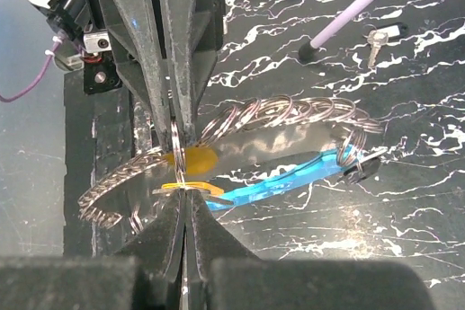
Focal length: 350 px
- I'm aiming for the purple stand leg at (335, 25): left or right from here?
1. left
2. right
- 2.
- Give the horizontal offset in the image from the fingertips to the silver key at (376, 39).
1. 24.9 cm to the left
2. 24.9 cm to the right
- 2.
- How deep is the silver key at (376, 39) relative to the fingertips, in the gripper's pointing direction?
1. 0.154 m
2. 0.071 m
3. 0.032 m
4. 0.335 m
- 4.
